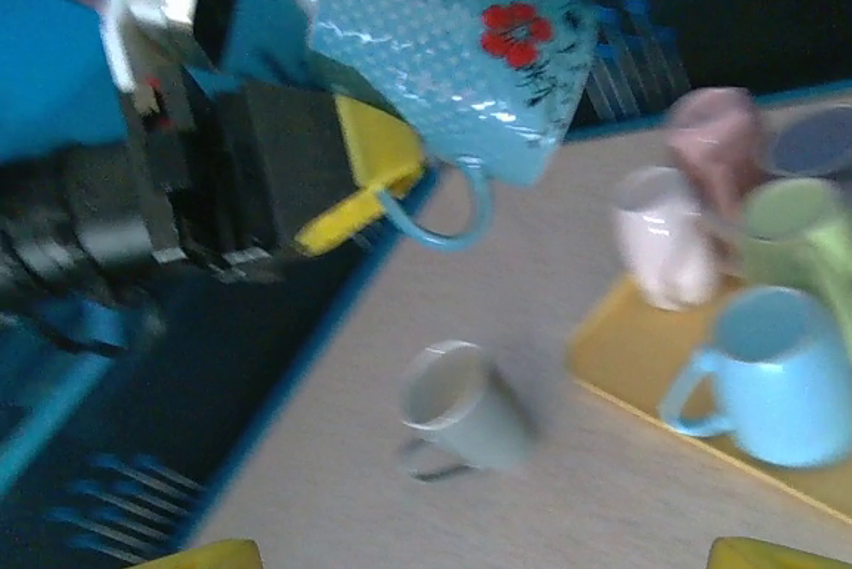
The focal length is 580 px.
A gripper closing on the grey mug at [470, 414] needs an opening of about 4.4 inches.
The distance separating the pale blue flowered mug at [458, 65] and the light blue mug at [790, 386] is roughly 9.2 inches.
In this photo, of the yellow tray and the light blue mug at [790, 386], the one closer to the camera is the light blue mug.
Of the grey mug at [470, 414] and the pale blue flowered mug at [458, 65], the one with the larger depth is the grey mug.
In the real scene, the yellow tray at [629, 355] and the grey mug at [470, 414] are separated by 6.3 inches, point to point.
